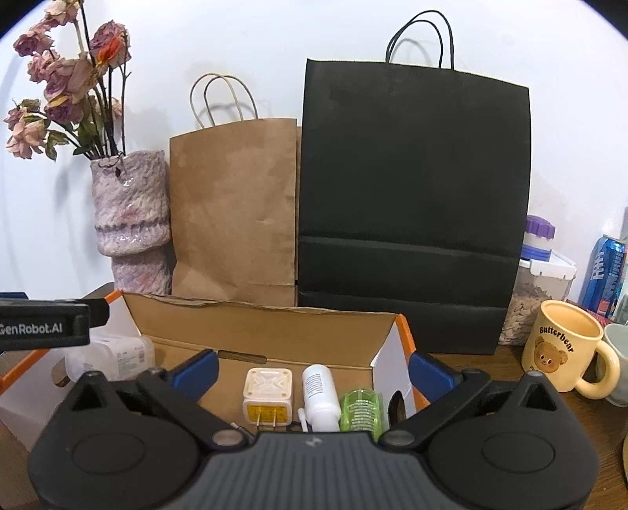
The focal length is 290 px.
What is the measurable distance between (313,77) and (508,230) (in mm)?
262

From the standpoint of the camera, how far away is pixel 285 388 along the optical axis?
22.6 cm

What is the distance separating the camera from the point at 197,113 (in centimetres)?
37.7

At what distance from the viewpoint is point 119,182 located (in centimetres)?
31.6

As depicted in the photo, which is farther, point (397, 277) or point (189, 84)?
point (189, 84)

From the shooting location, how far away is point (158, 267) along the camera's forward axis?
412mm

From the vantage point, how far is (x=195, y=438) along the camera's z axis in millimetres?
56

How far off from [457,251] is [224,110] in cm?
37.8

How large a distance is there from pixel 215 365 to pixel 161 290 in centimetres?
35.9

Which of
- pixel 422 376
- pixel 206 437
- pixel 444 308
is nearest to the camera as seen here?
pixel 206 437

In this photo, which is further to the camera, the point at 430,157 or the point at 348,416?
the point at 430,157

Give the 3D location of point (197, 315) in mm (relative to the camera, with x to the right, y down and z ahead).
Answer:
(-129, 35, 300)

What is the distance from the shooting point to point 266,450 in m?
0.05

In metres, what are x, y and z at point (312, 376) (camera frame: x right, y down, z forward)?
(-0.002, 0.082, 0.247)

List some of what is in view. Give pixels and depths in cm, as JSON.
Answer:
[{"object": "cardboard box", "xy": [275, 334], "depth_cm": 29.5}, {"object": "white bottle", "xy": [320, 396], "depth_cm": 22.1}]

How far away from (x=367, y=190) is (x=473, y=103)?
0.15m

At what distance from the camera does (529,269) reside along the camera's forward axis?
273mm

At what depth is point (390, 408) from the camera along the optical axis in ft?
0.68
